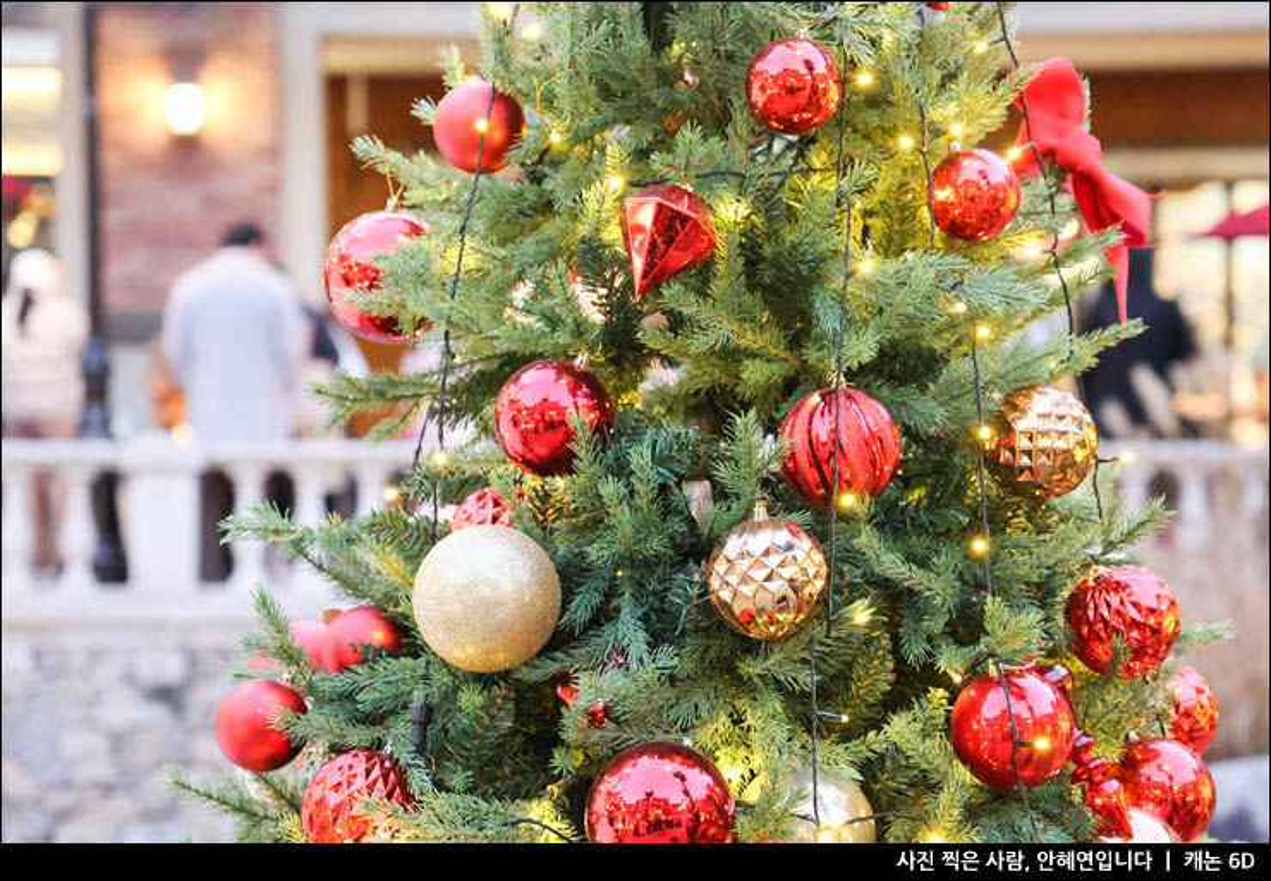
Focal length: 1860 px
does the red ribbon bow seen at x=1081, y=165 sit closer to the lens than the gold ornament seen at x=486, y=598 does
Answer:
Nope
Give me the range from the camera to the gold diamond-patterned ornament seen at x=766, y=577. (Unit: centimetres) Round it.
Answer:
Roughly 120 centimetres
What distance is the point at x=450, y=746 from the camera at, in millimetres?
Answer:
Roughly 1325 millimetres
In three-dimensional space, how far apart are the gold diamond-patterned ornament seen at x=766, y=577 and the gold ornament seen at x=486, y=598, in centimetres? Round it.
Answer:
Roughly 19 centimetres
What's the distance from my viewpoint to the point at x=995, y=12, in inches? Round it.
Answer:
Roughly 57 inches
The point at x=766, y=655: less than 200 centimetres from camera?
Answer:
Yep
